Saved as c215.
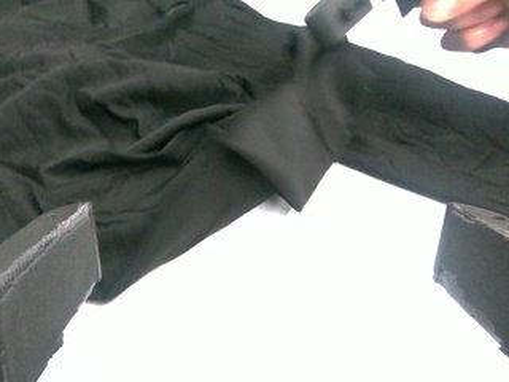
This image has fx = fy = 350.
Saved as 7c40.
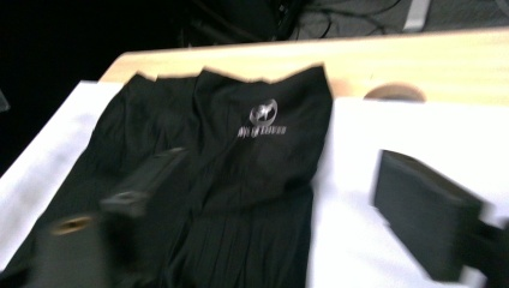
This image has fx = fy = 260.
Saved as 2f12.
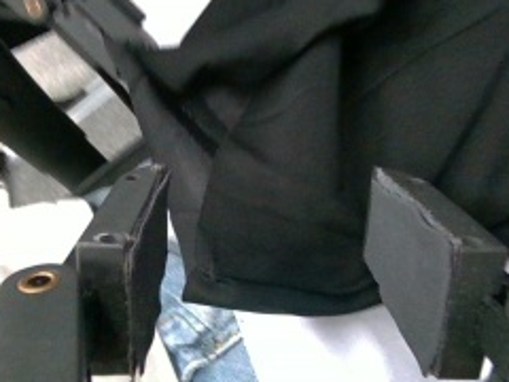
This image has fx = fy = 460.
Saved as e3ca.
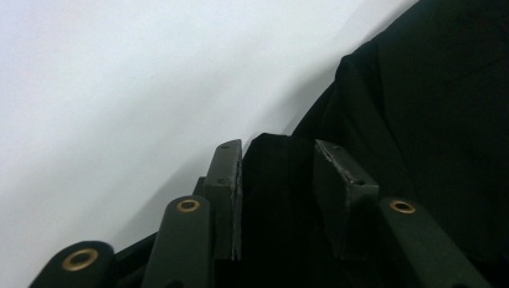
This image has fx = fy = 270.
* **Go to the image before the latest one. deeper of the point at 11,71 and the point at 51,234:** the point at 11,71
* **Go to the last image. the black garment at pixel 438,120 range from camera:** 6.9 inches
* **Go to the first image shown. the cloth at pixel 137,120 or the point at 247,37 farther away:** the point at 247,37
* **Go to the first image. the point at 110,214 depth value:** 6.8 inches
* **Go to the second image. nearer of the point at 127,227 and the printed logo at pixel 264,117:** the point at 127,227
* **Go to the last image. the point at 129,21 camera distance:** 6.1 inches
